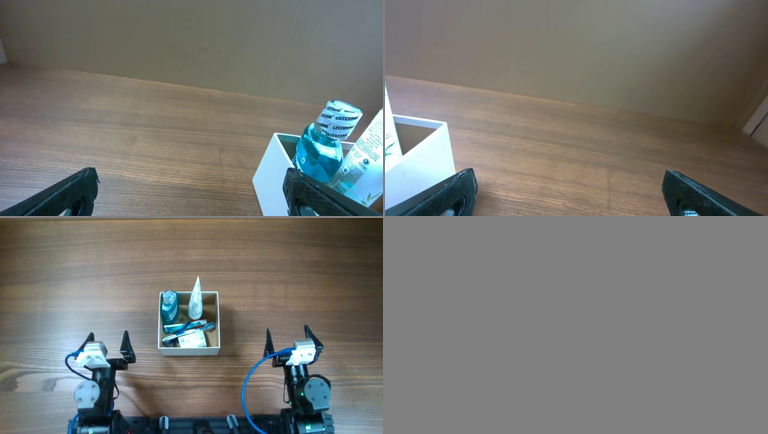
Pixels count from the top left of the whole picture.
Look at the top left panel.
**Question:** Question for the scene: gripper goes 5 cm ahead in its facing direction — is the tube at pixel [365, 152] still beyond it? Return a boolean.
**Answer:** true

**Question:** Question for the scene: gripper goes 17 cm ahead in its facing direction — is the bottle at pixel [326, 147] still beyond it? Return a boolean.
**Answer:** false

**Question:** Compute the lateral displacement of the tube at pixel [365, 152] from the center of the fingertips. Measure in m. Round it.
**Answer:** right 0.21 m

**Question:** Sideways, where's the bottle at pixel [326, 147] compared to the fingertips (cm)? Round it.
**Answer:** right 14 cm

